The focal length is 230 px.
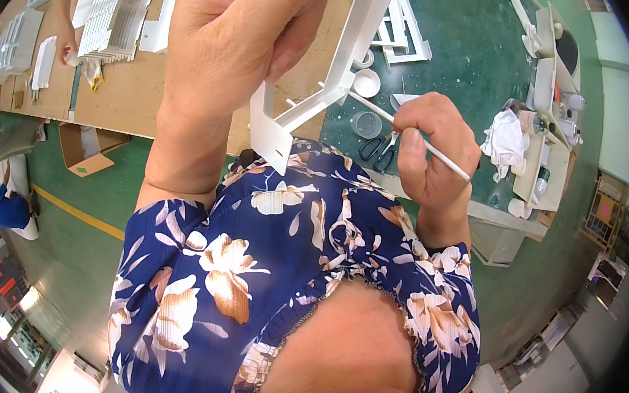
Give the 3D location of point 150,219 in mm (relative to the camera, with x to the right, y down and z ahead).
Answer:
(-148, 23, 174)

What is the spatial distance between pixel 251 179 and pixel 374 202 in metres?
0.135

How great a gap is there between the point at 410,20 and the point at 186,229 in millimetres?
656

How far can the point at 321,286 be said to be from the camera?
0.506 feet

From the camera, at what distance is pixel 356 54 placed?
18.0 centimetres

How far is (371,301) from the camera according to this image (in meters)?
0.165

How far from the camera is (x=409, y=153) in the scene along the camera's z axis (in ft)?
0.496

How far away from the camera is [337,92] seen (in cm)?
22.4

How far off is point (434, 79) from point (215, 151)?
1.968 feet

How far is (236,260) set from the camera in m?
0.161

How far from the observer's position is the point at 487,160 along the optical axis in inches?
24.10

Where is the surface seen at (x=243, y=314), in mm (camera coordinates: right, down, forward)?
(-46, 79, 136)

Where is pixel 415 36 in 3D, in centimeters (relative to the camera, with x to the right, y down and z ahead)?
(27.0, -40.8, 45.8)

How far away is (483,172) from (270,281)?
770 mm

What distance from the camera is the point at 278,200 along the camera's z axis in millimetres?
210

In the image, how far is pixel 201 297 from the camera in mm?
137

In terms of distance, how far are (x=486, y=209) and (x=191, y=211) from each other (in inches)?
34.93
